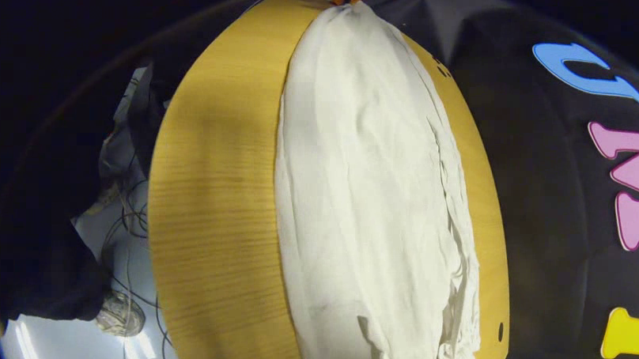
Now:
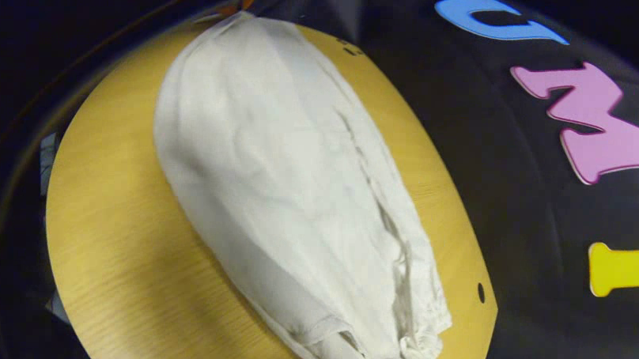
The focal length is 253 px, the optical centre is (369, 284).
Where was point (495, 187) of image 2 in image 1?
[541, 234]
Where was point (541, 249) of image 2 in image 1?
[566, 302]
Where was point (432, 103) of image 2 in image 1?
[504, 142]
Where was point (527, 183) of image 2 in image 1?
[570, 237]
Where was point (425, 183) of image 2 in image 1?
[483, 215]
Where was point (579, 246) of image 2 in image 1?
[602, 307]
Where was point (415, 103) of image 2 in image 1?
[489, 138]
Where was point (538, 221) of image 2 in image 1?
[571, 275]
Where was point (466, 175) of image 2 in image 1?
[518, 217]
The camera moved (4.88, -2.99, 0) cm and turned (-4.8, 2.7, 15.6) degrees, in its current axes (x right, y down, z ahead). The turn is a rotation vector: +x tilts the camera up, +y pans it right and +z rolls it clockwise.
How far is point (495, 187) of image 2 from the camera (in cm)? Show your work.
Same point in image 1: (541, 234)
Lens distortion: too large to triangulate
Depth ≈ 63.8 cm
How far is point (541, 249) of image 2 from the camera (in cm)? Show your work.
Same point in image 1: (566, 302)
Lens distortion: too large to triangulate
Depth ≈ 66.6 cm
